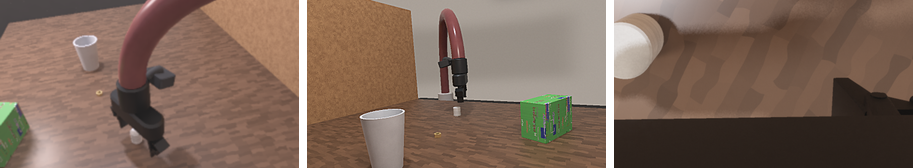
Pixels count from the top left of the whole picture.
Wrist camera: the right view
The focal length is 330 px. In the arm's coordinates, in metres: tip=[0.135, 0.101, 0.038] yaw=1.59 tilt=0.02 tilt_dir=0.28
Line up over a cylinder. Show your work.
Cylinder: at (629, 45)
Where the gripper would land: (711, 67)
Offset right in the image ≈ -0.034 m
Offset up in the image ≈ 0.020 m
Image right, in the arm's axes = (cos(yaw), sin(yaw)) = (cos(1.59), sin(1.59)) = (-0.019, 1.000)
Image up, in the arm's axes = (-sin(yaw), cos(yaw)) = (-1.000, -0.019)
Move = offset right × image right + offset up × image up = -0.034 × (-0.019, 1.000) + 0.020 × (-1.000, -0.019) = (-0.019, -0.034) m
New position = tip + move = (0.135, 0.101) + (-0.019, -0.034) = (0.116, 0.067) m
Length of the move = √((-0.019)² + (-0.034)²) = 0.039 m
Lined up before the move (within 0.02 m)? 0.039 ≥ 0.02, so no
